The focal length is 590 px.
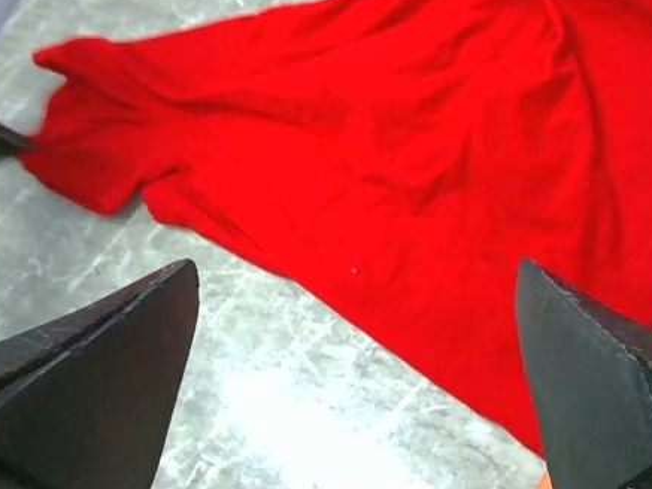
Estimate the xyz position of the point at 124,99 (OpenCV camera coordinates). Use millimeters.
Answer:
(-189, -137, 558)

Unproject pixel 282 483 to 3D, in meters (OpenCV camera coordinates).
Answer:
(-0.029, 0.162, 0.414)

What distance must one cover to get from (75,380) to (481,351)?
1.048ft

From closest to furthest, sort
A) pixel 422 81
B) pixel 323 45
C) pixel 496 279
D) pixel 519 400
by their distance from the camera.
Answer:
pixel 519 400, pixel 496 279, pixel 422 81, pixel 323 45

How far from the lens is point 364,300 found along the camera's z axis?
42.0 centimetres

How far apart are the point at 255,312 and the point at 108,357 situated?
356 mm

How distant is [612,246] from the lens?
360 millimetres

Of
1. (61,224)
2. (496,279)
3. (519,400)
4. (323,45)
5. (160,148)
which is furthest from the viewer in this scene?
(61,224)

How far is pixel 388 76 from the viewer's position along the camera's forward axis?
44.0 centimetres

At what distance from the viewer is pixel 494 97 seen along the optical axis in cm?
39.4

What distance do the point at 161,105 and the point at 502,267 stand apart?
1.121 ft

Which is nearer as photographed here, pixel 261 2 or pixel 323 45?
pixel 323 45

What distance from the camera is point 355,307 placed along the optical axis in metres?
0.421

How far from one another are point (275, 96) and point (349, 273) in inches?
6.46

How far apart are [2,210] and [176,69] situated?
23.5 centimetres

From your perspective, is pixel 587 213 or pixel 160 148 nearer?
pixel 587 213

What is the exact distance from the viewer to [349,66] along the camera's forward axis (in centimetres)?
45.9

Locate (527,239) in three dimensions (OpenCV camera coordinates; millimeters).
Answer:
(135, -3, 383)

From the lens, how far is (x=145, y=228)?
52.8cm

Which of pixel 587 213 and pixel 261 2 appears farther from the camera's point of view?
pixel 261 2

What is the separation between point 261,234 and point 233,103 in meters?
0.122

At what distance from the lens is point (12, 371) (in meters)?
0.083

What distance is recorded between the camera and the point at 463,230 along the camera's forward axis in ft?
1.326
